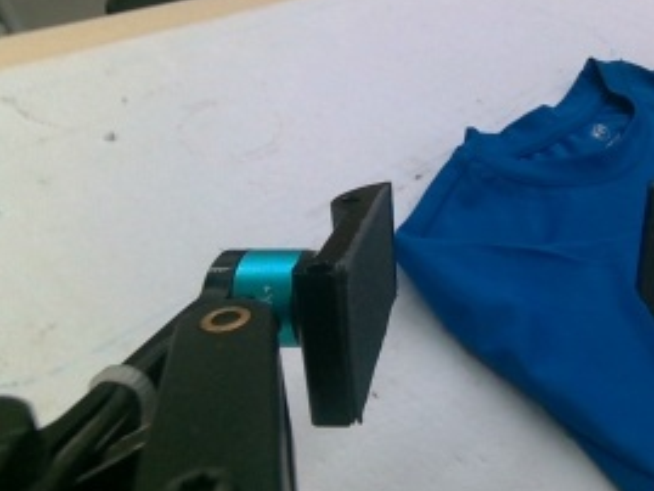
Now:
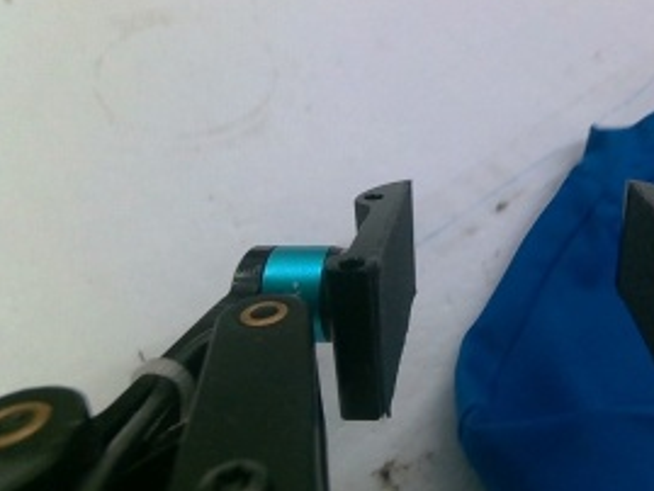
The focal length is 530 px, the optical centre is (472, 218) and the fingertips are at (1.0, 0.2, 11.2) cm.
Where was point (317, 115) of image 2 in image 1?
[308, 141]
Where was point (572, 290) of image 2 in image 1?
[459, 208]
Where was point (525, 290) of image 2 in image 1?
[431, 208]
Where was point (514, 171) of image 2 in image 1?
[426, 159]
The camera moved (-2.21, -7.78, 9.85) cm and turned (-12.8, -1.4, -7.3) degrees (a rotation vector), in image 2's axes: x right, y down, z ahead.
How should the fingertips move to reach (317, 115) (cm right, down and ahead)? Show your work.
Same point in image 1: (308, 141)
Lens distortion: small
With the camera's turn undone = (308, 141) rotated by (12.8, 1.4, 7.3) degrees = (332, -6)
Parallax in y = -6 - 115 = -121 px
Pixels from centre = -6 - 218 = -224 px
Depth = (focal length * move down - pixels from centre * move ahead) / parallax = (530 * (-7.78) - (-224) * 9.85) / (-121) = (-4123.4 - (-2206.4)) / (-121) = -1917 / (-121) = 15.8 cm
Right of the camera = (x - centre x) * depth / focal length = (317 - 472) * 15.8 / 530 = -4.6 cm
Down from the camera = (y - centre y) * depth / focal length = (115 - 218) * 15.8 / 530 = -3.1 cm
From the fingertips = (right, down, depth) - fingertips = (-4.6, -3.1, 15.8) - (1.0, 0.2, 11.2) = (-5.6, -3.3, 4.6) cm
Between the fingers? no
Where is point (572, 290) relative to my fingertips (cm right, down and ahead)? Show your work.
Same point in image 1: (459, 208)
Lens distortion: small
With the camera's turn undone = (459, 208) rotated by (12.8, 1.4, 7.3) degrees = (481, 87)
Parallax in y = 87 - 290 = -203 px
Pixels from centre = 87 - 218 = -131 px
Depth = (focal length * move down - pixels from centre * move ahead) / parallax = (530 * (-7.78) - (-131) * 9.85) / (-203) = (-4123.4 - (-1290.35)) / (-203) = -2833.05 / (-203) = 14.0 cm
Right of the camera = (x - centre x) * depth / focal length = (572 - 472) * 14.0 / 530 = 2.6 cm
Down from the camera = (y - centre y) * depth / focal length = (290 - 218) * 14.0 / 530 = 1.9 cm
From the fingertips = (right, down, depth) - fingertips = (2.6, 1.9, 14.0) - (1.0, 0.2, 11.2) = (1.6, 1.7, 2.8) cm
Between the fingers? no
